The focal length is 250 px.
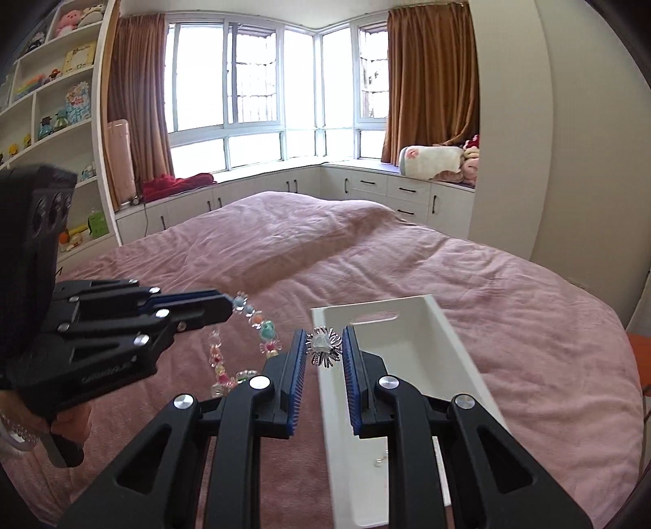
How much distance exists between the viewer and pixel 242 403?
0.221 feet

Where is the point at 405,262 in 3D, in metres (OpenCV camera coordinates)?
(0.209, -0.022, 0.630)

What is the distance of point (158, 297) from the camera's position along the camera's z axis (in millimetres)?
136

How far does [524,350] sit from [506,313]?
11.1 centimetres

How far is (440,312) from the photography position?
1.069 feet

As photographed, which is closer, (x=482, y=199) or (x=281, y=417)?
(x=281, y=417)

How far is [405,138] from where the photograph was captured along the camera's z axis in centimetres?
185.6

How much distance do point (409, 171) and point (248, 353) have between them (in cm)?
159.7

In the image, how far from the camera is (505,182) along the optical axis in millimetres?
920

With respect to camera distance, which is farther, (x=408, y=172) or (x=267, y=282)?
(x=408, y=172)

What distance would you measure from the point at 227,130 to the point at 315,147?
3.939ft

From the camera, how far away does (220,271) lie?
0.545m

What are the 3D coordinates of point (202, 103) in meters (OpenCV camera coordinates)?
(-1.117, -1.520, 1.696)

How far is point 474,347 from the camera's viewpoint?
372 millimetres

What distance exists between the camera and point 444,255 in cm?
66.3

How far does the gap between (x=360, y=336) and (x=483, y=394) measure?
21.8cm

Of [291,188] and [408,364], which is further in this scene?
[291,188]
